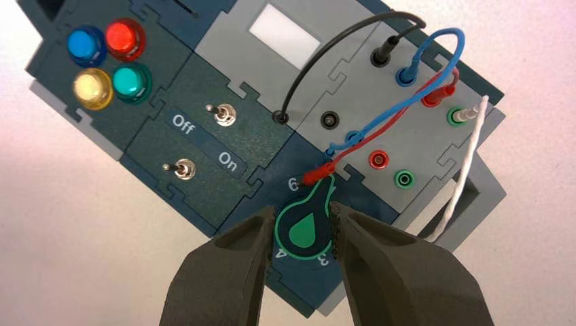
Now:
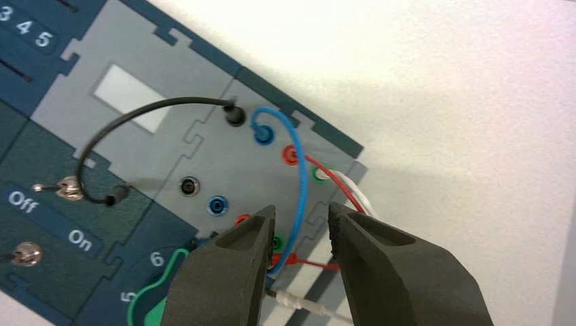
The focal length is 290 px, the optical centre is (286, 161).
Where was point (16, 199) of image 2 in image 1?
[178, 121]
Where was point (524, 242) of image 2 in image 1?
out of view
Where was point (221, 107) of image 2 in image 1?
[366, 48]
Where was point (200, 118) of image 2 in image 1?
[346, 57]
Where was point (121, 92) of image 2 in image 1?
[273, 29]
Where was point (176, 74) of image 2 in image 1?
[326, 14]
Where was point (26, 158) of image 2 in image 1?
[188, 86]
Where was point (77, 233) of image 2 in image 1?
[225, 155]
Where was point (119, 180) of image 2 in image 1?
[265, 111]
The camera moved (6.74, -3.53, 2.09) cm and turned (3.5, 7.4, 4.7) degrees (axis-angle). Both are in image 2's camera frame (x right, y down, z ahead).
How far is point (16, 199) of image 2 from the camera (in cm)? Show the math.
Match in image 1: (178, 121)
Lens distortion: small
Without the rotation = (178, 121) rotated by (-3.5, -7.4, -4.7) degrees = (131, 148)
Parallax in x = 131 - 16 = 115 px
Pixels from centre = 131 - 286 = -155 px
Depth = (focal length × move right - pixels from centre × move ahead) / parallax = (290 × 6.74 - (-155) × 2.09) / 115 = (1954.6 - (-323.95)) / 115 = 2278.55 / 115 = 19.8 cm
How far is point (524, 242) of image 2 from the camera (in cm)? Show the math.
Match in image 1: out of view, so can't triangulate
Depth by eye ≈ 28.7 cm
